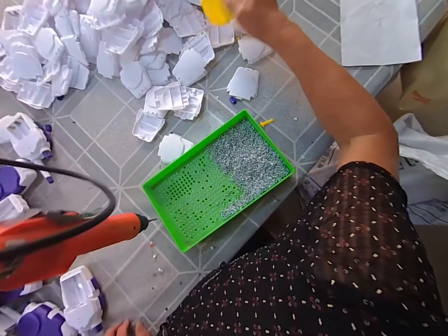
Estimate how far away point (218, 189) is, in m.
0.36
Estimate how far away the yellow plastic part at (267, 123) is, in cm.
40.4
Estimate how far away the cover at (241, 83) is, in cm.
41.7
